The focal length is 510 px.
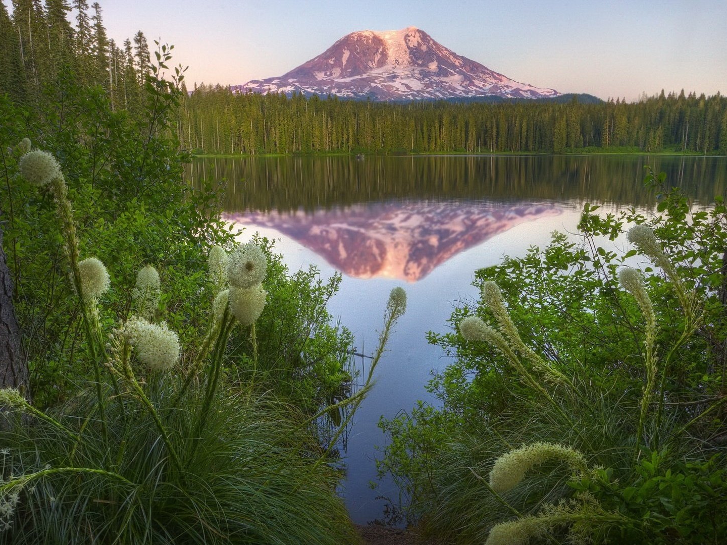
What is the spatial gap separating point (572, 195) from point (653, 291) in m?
19.4

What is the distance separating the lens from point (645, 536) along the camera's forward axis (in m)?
1.88

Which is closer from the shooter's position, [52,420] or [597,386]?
[52,420]

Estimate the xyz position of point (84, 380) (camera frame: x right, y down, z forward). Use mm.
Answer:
(-1646, 639, 3026)

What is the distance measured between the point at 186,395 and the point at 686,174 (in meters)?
40.1

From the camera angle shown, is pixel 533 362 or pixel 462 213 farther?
pixel 462 213

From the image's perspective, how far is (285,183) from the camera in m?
30.2

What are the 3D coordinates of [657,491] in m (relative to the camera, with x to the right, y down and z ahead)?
(1.15, 0.86, 1.98)

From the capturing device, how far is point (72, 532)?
1963mm

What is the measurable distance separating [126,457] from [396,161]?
57.2 metres

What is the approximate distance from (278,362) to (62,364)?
2803mm

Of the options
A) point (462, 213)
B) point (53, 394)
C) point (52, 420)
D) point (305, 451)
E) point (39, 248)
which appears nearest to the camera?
point (52, 420)

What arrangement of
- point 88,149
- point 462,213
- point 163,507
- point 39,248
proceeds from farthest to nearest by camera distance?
point 462,213, point 88,149, point 39,248, point 163,507

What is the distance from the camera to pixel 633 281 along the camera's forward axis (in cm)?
214

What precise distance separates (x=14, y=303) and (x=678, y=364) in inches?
189

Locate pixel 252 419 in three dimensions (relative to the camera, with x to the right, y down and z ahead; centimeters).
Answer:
(-73, 96, 335)

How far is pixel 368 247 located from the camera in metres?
13.3

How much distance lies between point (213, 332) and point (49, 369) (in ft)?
6.12

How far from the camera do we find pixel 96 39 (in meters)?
46.3

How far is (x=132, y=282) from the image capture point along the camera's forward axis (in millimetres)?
4266

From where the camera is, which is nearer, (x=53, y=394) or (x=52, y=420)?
(x=52, y=420)

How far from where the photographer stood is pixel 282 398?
5.01 m

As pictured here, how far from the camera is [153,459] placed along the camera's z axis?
229cm
